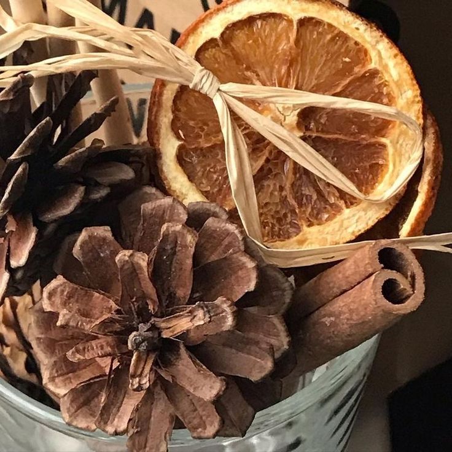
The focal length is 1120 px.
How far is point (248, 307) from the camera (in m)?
0.262
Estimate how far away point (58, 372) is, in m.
0.256
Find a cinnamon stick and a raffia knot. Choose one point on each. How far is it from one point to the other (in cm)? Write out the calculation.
Cinnamon stick: pixel (354, 302), depth: about 26.2 cm
Raffia knot: pixel (205, 82), depth: about 28.2 cm
Offset in the image plane: about 6.5 cm
Depth offset = 28.2 - 26.2 = 2.0 cm
Total distance = sqrt(offset in the image plane^2 + depth offset^2) = sqrt(6.5^2 + 2.0^2) = 6.8 cm
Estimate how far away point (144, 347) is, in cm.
25.0
